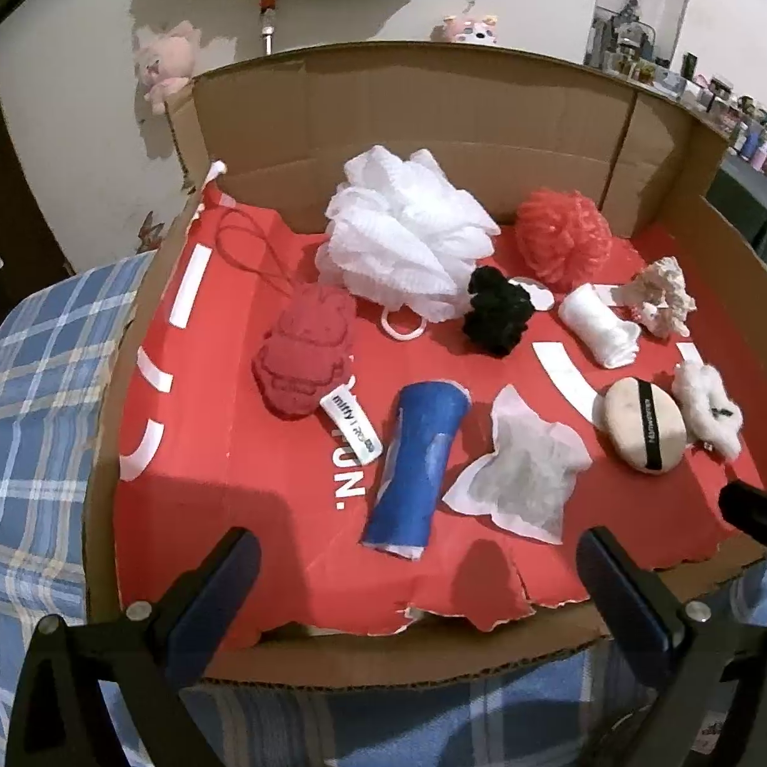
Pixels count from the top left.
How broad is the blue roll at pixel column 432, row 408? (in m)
0.025 metres.
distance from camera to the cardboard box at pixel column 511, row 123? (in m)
0.185 metres.
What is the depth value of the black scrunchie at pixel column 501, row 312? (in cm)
17.1 centimetres.
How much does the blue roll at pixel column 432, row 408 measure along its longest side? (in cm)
7.5 centimetres.
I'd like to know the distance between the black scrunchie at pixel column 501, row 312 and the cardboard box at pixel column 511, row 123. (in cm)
14.2 centimetres.
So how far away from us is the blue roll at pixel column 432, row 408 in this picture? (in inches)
6.3 inches.
